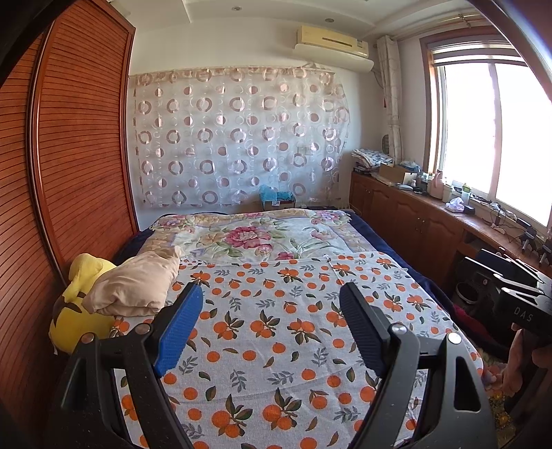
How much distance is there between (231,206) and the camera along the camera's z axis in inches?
83.03

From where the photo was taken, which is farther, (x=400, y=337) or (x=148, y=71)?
(x=148, y=71)

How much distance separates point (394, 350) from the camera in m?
0.063

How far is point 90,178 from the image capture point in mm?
662

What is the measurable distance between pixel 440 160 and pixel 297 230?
5.065ft

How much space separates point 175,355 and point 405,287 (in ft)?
1.615

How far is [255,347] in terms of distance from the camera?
290mm

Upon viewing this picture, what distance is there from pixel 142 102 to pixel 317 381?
2320 millimetres

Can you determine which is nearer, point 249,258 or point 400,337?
point 400,337

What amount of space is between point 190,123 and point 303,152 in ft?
3.743

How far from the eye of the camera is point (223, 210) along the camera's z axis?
211.0 centimetres

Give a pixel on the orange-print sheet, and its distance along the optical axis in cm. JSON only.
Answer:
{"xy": [276, 328], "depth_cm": 32.7}

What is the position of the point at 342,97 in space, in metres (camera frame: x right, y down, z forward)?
(0.762, -1.414, 1.834)

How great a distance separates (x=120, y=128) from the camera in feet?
2.789

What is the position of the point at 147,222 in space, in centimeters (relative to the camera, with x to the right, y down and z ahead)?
(-130.9, -9.5, 200.1)

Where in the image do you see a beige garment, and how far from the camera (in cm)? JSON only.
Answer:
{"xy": [132, 284], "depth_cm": 31.5}

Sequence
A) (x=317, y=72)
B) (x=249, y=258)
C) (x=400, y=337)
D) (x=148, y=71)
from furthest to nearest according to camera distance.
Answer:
(x=317, y=72) > (x=148, y=71) > (x=249, y=258) > (x=400, y=337)

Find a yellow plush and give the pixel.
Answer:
(74, 311)

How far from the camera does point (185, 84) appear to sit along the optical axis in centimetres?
152.7

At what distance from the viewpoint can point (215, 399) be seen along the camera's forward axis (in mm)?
207

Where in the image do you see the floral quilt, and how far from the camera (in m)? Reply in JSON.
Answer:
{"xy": [248, 238], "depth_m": 1.168}
